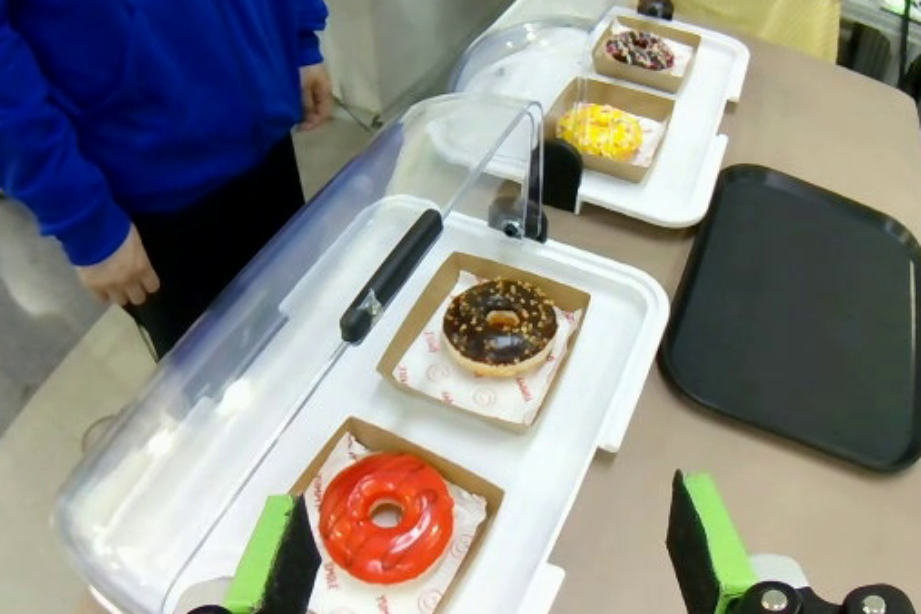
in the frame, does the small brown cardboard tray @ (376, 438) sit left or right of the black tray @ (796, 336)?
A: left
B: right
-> A
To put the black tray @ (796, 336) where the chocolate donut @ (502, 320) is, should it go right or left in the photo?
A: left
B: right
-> A
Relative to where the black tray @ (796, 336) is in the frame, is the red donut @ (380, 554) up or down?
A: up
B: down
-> B
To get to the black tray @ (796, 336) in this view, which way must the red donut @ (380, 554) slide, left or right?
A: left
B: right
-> B
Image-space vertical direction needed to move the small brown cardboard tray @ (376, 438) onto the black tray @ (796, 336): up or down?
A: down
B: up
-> B
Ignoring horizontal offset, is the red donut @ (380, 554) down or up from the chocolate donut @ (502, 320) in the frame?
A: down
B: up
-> A
